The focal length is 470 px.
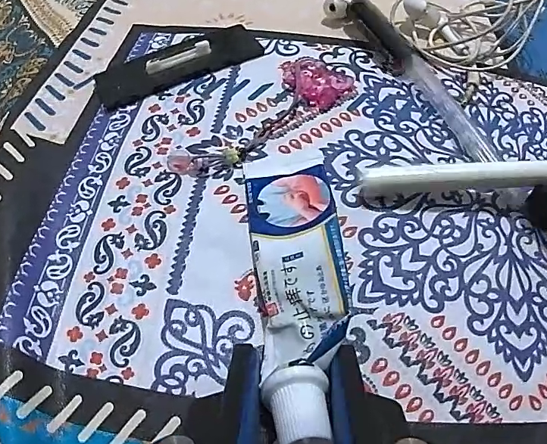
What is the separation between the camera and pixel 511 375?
122 mm

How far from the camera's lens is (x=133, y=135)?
0.17m

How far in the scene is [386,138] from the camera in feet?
0.57

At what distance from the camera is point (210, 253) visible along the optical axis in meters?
0.14

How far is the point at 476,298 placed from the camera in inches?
5.36

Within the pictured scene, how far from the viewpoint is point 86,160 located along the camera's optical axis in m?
0.17

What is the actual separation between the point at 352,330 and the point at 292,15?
0.16 m

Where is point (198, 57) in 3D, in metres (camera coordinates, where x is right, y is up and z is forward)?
(-0.034, 0.073, 0.197)

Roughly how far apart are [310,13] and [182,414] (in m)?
0.20

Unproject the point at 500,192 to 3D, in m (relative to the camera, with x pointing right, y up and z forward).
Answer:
(0.085, 0.012, 0.160)

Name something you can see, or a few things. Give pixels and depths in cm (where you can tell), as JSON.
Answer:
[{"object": "white tube", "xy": [297, 271], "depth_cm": 13.6}, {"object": "flat black card", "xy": [176, 63], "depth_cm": 19.5}, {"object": "patterned bedsheet", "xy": [448, 287], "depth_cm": 13.8}, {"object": "pink beaded trinket", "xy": [323, 86], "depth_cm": 18.8}, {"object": "clear-barrelled pen", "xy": [411, 67]}]

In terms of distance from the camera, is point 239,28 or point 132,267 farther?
point 239,28

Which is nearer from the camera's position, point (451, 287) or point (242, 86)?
point (451, 287)

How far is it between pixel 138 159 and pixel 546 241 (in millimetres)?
152

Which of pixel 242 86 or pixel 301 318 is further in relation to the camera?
pixel 242 86

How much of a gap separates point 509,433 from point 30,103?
22.1cm

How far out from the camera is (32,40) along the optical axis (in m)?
0.22

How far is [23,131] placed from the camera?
0.564ft
